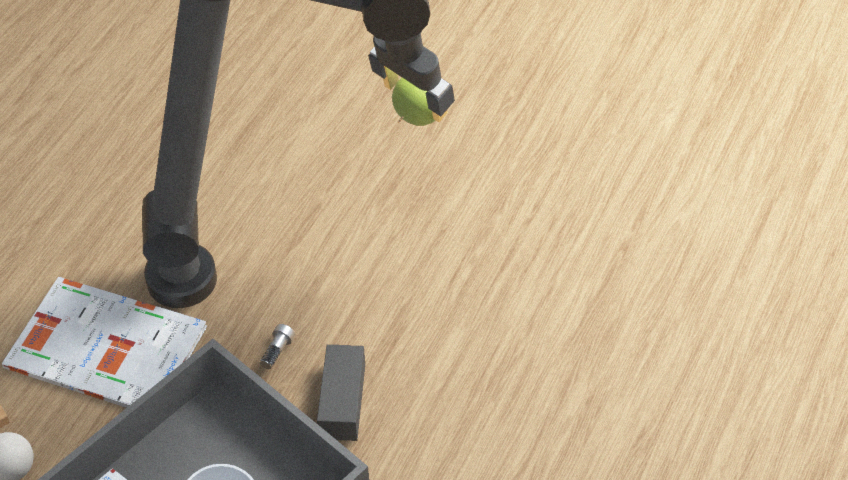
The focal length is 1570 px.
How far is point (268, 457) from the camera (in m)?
2.123
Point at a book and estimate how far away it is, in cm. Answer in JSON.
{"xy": [102, 343], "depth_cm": 223.7}
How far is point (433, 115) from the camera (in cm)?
205.3
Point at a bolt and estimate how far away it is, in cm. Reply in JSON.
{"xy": [277, 345], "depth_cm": 221.4}
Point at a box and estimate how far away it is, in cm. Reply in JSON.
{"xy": [342, 391], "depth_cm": 213.5}
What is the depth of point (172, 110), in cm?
201.4
